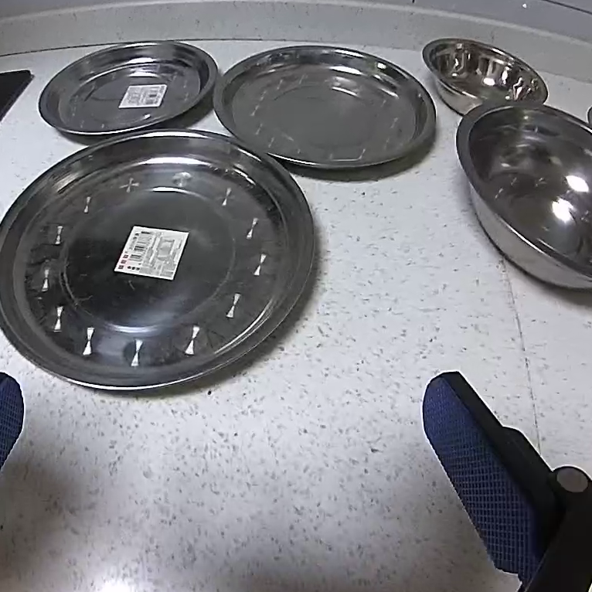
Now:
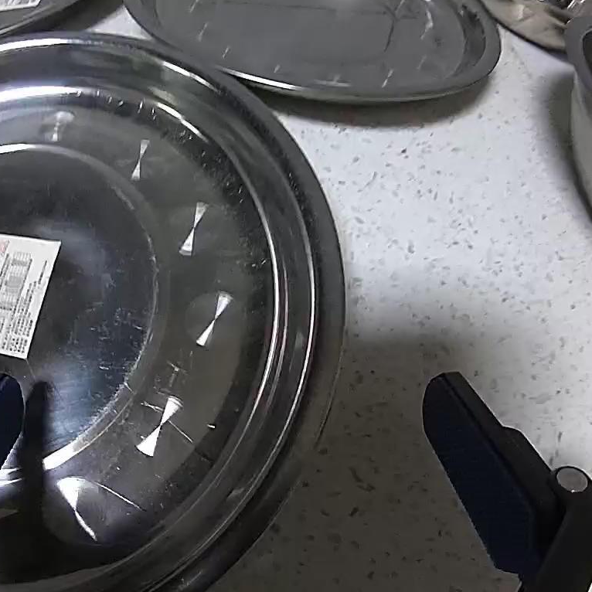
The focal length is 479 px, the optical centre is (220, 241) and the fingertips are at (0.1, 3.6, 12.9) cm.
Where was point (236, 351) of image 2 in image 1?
[269, 277]
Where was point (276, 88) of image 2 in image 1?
[296, 163]
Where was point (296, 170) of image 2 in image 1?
[301, 204]
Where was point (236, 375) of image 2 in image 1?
[268, 286]
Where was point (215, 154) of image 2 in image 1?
[264, 195]
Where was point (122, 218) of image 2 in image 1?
[218, 222]
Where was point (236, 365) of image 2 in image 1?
[269, 282]
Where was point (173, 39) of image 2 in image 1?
[242, 135]
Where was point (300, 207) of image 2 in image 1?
[301, 220]
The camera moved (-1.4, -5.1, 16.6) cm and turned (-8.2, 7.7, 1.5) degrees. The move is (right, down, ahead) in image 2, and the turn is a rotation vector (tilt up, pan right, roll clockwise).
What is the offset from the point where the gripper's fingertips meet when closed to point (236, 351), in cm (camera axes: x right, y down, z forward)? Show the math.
In image 1: (269, 277)
Lens distortion: small
With the camera's turn undone = (269, 277) rotated by (8.2, -7.7, -1.5) degrees = (204, 208)
Shift in y = 208 - 351 = -143 px
Pixels from centre = 208 - 241 = -33 px
Depth = (focal length · move down - pixels from centre · move ahead) / shift = (479 · (-5.1) - (-33) · 16.6) / (-143) = (-2442.9 - (-547.8)) / (-143) = -1895.1 / (-143) = 13.3 cm
Right of the camera = (x - centre x) · depth / focal length = (236 - 220) · 13.3 / 479 = 0.4 cm
Down from the camera = (y - centre y) · depth / focal length = (351 - 241) · 13.3 / 479 = 3.1 cm
From the fingertips = (right, down, depth) - fingertips = (0.4, 3.1, 13.3) - (0.1, 3.6, 12.9) = (0.3, -0.5, 0.4) cm
Between the fingers? yes
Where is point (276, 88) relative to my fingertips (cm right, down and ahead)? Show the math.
In image 1: (296, 163)
Lens distortion: small
With the camera's turn undone = (296, 163) rotated by (8.2, -7.7, -1.5) degrees = (229, 91)
Shift in x = 229 - 276 = -47 px
Pixels from centre = 229 - 220 = 9 px
Depth = (focal length · move right - pixels from centre · move ahead) / shift = (479 · (-1.4) - 9 · 16.6) / (-47) = (-670.6 - 149.4) / (-47) = -820 / (-47) = 17.4 cm
Right of the camera ≈ 2.1 cm
Down from the camera ≈ -5.8 cm
From the fingertips = (right, down, depth) - fingertips = (2.1, -5.8, 17.4) - (0.1, 3.6, 12.9) = (2.0, -9.4, 4.5) cm
Between the fingers? no
